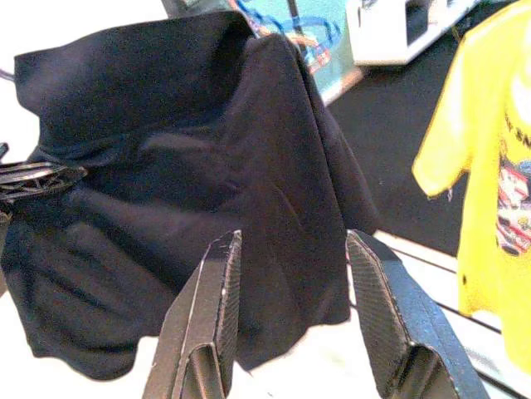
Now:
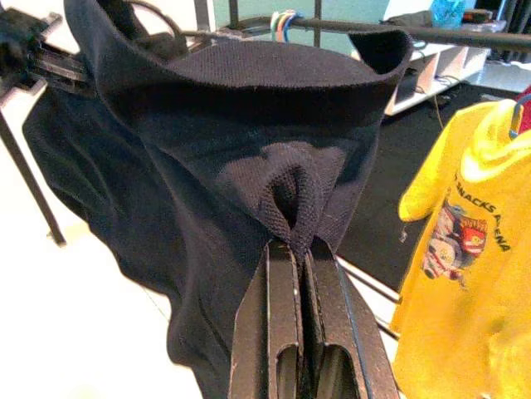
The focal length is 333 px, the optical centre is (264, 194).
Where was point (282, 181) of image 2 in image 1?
moved
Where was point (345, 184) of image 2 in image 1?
moved
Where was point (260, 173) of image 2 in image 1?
moved
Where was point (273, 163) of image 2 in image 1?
moved
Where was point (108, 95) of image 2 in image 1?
moved
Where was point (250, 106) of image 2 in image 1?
moved
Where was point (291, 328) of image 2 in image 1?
on the gripper
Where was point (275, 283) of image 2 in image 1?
on the gripper
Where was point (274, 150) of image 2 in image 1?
moved
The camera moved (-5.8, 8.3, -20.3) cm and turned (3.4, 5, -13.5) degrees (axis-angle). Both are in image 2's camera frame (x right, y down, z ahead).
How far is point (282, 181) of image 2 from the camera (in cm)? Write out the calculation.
Same point in image 1: it moved, so can't triangulate
Depth ~ 9.8 cm
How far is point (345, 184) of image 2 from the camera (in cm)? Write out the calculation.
Same point in image 1: it moved, so can't triangulate
Depth ~ 12.6 cm
